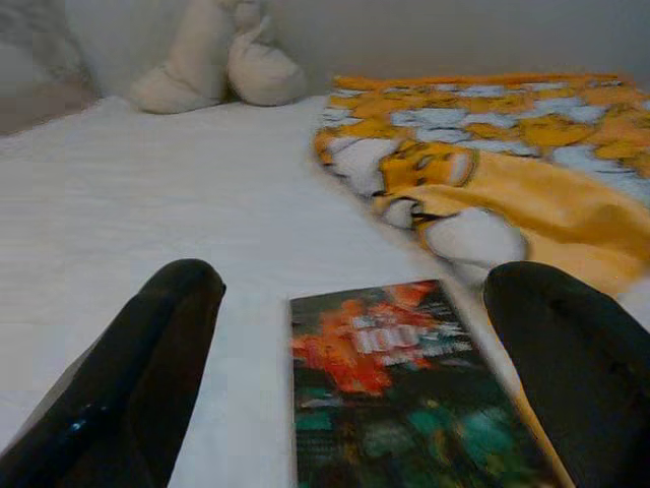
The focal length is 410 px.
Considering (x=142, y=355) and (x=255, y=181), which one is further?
(x=255, y=181)

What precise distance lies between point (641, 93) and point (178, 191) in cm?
97.1

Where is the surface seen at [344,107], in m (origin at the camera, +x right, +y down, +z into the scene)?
(0.049, -0.313, 0.957)

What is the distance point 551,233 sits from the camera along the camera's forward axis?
14.34 inches

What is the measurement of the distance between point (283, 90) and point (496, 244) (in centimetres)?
83.6

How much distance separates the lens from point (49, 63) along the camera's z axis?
113.4cm

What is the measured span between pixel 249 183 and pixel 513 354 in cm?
57.2

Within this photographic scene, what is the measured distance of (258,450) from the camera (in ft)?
0.843

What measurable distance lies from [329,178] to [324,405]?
1.352ft

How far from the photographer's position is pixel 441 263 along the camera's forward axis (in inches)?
15.93

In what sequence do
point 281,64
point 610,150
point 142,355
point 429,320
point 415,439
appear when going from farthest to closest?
point 281,64
point 610,150
point 429,320
point 415,439
point 142,355

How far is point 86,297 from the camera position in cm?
40.5

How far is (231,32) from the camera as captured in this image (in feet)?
3.409

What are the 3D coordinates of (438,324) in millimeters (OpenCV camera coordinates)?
(88, 64, 318)

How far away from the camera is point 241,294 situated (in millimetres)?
392

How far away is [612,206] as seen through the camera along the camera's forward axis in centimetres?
33.8

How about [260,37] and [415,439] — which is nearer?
[415,439]

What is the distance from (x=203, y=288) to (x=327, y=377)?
0.709ft

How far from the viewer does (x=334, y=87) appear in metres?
1.185

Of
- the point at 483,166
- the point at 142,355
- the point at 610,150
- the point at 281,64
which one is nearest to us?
the point at 142,355

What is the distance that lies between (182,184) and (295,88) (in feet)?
1.759

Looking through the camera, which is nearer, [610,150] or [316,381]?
[316,381]

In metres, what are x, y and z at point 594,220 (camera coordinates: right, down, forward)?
(0.228, -0.018, 0.344)
